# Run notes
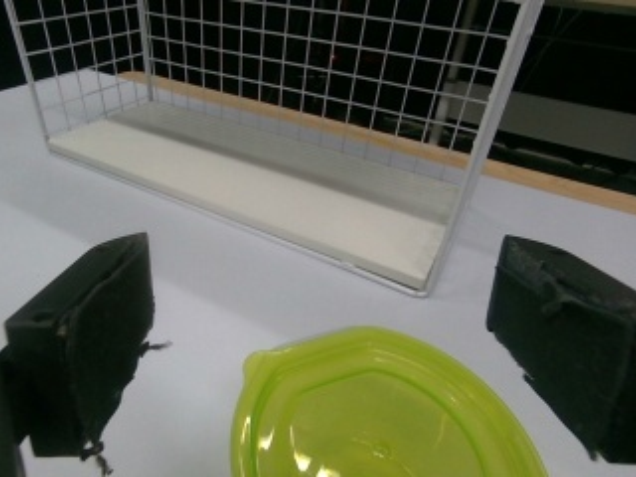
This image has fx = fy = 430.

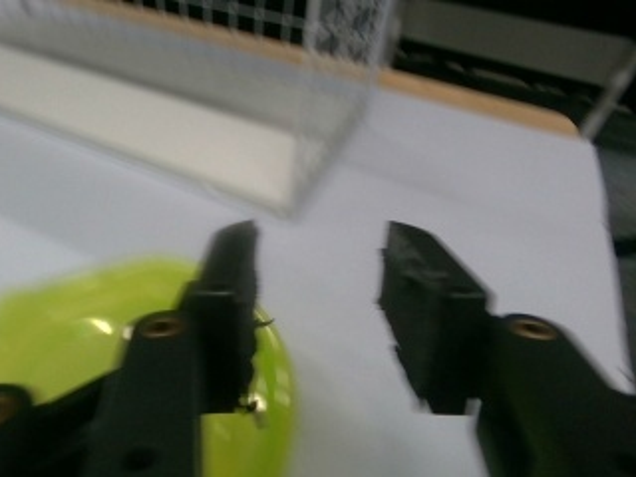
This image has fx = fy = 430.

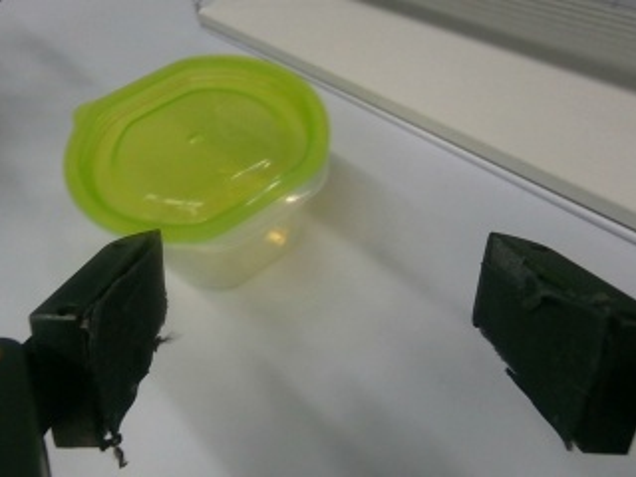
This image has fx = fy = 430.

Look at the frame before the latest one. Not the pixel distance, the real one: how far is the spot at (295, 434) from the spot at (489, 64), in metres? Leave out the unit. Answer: 1.724
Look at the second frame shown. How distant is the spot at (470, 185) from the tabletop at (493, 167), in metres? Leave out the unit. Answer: 0.038
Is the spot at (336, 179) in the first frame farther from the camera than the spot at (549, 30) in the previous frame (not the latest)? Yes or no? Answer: No.
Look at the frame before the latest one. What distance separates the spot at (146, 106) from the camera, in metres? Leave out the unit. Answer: 0.336
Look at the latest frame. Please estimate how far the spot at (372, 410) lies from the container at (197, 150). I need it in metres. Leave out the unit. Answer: 0.121
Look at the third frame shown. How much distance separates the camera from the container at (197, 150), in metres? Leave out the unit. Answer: 0.171
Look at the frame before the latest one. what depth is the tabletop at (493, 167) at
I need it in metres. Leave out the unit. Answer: 0.357
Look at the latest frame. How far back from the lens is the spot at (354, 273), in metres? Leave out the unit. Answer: 0.198
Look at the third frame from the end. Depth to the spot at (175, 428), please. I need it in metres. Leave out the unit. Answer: 0.208
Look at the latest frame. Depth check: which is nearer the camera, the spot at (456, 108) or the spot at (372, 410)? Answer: spot at (372, 410)
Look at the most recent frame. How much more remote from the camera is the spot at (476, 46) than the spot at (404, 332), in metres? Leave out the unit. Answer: 0.092
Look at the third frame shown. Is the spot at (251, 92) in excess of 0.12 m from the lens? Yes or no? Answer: Yes.
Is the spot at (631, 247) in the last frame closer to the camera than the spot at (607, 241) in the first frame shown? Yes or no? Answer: Yes.
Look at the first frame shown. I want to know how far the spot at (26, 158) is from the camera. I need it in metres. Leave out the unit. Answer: 0.409
